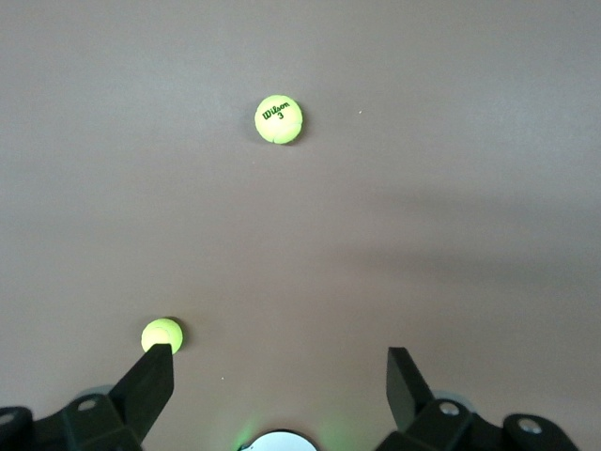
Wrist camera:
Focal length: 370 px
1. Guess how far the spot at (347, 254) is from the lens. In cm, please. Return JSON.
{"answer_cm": 60.9}
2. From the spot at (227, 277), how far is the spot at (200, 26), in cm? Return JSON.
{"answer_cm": 39.7}
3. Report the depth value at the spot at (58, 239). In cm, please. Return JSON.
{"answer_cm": 63.1}
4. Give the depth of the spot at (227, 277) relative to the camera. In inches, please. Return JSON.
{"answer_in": 24.8}
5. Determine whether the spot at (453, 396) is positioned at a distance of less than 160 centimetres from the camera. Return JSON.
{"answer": true}
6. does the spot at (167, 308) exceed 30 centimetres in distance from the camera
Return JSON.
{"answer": true}
